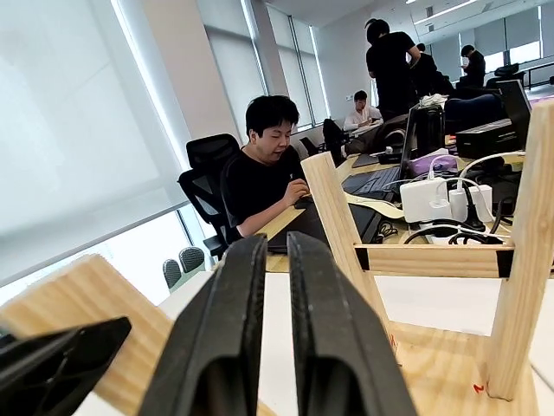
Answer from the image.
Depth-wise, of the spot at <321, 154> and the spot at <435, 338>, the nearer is the spot at <321, 154>.
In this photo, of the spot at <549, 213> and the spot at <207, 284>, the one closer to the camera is the spot at <207, 284>.
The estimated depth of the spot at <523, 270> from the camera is 7 inches.
